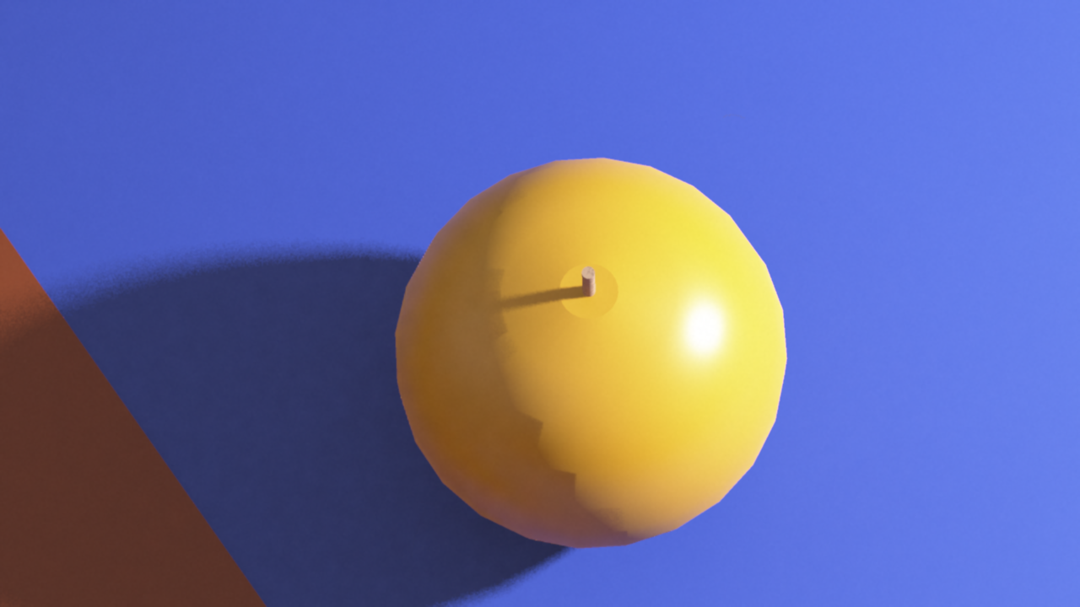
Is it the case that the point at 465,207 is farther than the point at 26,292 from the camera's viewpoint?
No

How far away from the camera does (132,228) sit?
708 mm

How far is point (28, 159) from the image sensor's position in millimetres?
714

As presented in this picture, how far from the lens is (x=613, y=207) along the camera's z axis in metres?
0.631

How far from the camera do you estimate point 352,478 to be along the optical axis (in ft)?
2.252

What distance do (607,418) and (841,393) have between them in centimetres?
8.9

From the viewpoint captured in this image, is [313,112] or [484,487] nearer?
[484,487]

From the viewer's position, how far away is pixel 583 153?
71.1 cm

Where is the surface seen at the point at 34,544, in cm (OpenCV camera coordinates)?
(-10.9, 5.2, 68.3)

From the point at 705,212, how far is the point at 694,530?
7.9cm

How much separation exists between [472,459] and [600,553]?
0.194 ft

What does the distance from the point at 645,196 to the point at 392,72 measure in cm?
10.5

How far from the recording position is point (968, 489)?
68.2 cm

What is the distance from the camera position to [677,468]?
0.627 m

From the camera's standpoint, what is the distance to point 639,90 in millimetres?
716

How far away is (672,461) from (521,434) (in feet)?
0.100

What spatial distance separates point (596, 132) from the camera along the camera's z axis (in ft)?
2.339

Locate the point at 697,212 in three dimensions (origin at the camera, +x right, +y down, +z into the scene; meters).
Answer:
(0.032, -0.018, 0.638)

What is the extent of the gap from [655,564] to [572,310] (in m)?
0.082

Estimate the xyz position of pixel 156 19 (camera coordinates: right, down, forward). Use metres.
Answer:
(-0.088, -0.065, 0.725)
